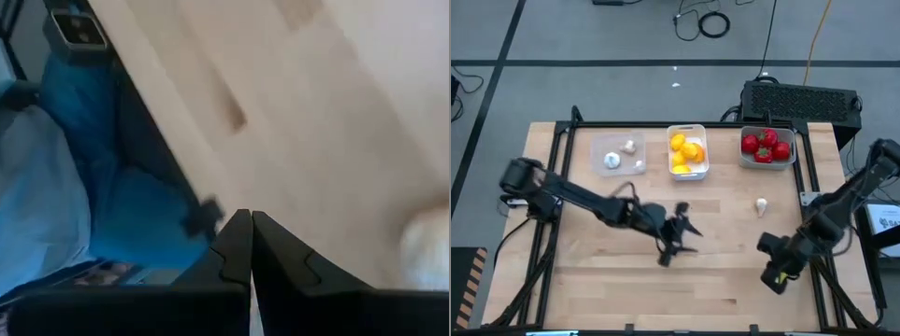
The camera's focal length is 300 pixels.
Input: How far off is the garlic bulb at (442, 251) from point (328, 63)? Reply in plain English.
Output: Close to 132 mm.
Input: Estimate how far point (23, 42) lies from point (370, 233) in the physical scene. Reply in plain English.
Output: Best guess: 2371 mm.
Input: Let me know whether the garlic bulb at (442, 251) is farther from the camera than 270 mm.
Output: No.
